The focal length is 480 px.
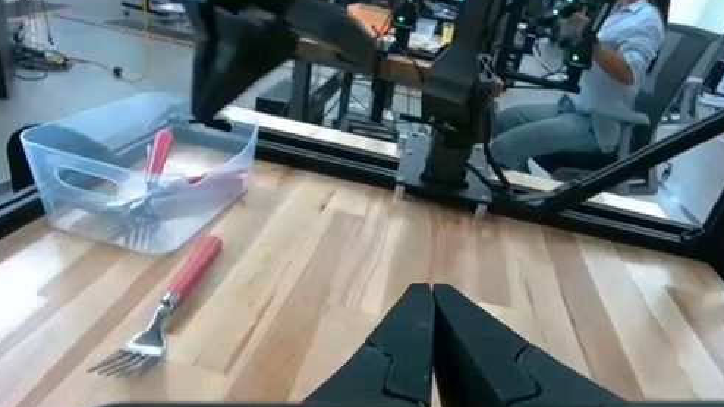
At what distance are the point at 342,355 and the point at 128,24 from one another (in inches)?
222.48

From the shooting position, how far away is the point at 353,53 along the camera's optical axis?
0.294 m

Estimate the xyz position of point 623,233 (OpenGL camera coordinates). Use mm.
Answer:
(339, -39, -592)

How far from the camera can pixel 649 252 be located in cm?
58.0

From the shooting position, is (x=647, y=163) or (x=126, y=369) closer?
(x=126, y=369)

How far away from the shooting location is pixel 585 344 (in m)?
0.401

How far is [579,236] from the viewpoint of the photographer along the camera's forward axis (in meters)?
0.591

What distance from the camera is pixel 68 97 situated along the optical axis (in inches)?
124.75

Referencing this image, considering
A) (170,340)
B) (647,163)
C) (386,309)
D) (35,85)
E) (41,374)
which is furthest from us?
(35,85)

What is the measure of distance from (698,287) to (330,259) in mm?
429

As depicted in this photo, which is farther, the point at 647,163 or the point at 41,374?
the point at 647,163

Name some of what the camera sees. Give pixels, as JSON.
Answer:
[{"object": "clear bin", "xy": [141, 176]}, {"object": "seated person", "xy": [608, 44]}]

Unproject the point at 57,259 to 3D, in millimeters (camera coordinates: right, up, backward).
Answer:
(-246, -46, -397)

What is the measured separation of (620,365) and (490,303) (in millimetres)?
120

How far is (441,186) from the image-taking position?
606 millimetres

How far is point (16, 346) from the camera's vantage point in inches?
12.35

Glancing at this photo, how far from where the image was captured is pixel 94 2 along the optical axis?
517.0 centimetres

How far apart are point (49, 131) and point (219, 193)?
15.2cm
